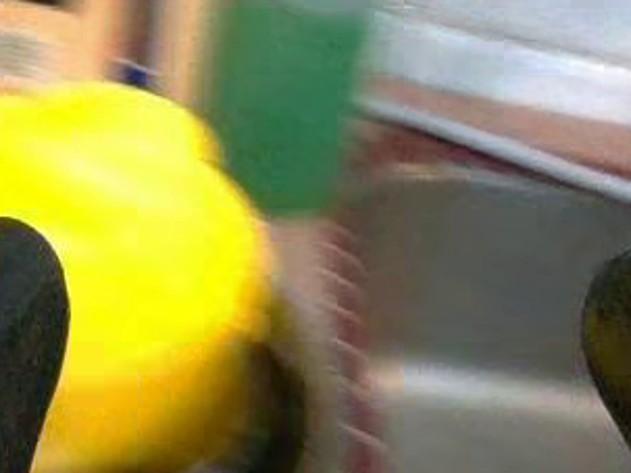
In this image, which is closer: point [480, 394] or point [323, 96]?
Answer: point [323, 96]
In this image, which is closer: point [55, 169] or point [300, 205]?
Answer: point [55, 169]
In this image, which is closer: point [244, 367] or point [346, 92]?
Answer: point [244, 367]
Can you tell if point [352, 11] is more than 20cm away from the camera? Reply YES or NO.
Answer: YES
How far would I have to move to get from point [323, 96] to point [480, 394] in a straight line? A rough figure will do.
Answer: 26cm
